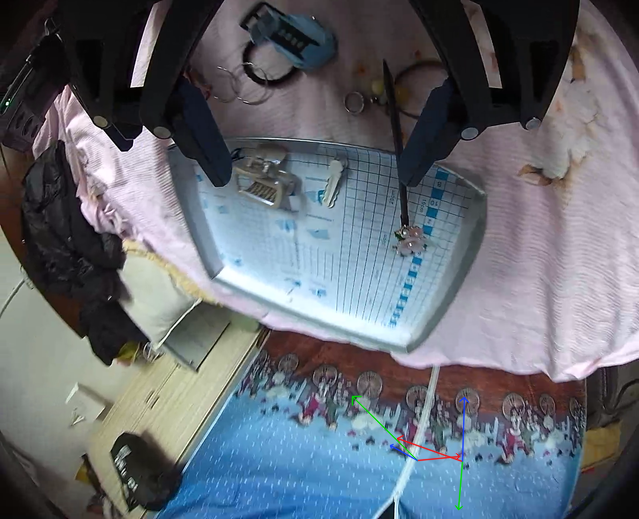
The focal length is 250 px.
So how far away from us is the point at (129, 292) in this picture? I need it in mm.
~685 mm
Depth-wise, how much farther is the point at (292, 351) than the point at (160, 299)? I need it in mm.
~280 mm
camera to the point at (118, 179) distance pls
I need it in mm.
~354 mm
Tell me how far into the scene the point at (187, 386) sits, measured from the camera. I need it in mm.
~955 mm
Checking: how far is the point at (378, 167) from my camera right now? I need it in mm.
~200 mm
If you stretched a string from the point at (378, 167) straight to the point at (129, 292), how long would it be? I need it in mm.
~910 mm
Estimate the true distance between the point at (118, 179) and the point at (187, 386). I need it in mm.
~1052 mm
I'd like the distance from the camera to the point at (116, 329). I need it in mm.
~743 mm
